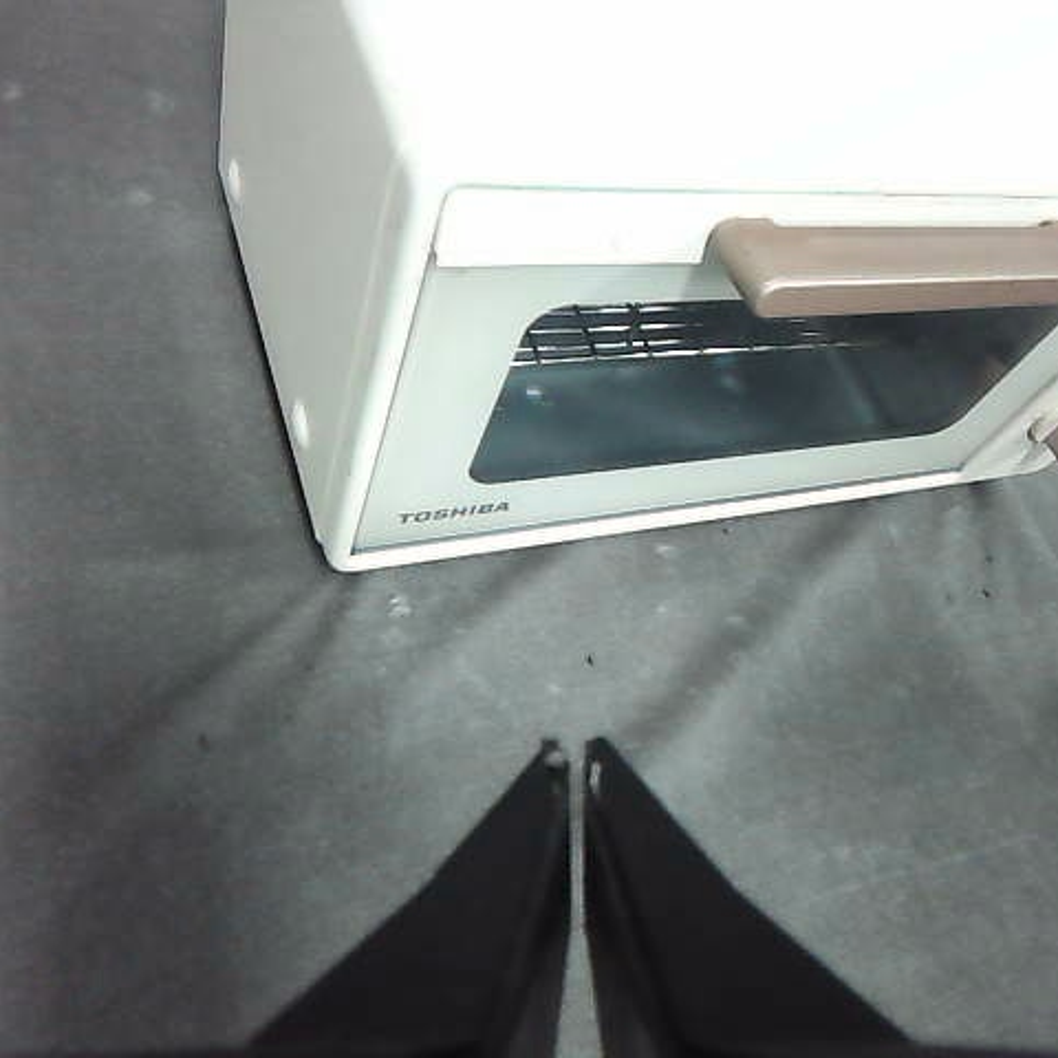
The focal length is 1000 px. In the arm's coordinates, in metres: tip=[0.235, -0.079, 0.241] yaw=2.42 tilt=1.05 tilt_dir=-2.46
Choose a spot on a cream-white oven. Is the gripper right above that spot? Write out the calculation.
Cream-white oven: pixel (585, 133)
Where the gripper would land: below the picture
Error right in the picture ≈ 0.003 m
Error up in the picture ≈ 0.156 m
Picture right, in the arm's axes = (cos(yaw), sin(yaw)) = (cos(2.42), sin(2.42)) = (-0.751, 0.661)
Picture up, in the arm's axes = (-sin(yaw), cos(yaw)) = (-0.661, -0.751)
Move = error right * picture right + error up * picture up = 0.003 * (-0.751, 0.661) + 0.156 * (-0.661, -0.751) = (-0.105, -0.115) m
Target = tip + move = (0.235, -0.079) + (-0.105, -0.115) = (0.130, -0.194) m
Length of the move = sqrt((-0.105)^2 + (-0.115)^2) = 0.156 m
Lined up (within 0.02 m)? 0.156 >= 0.02, so no
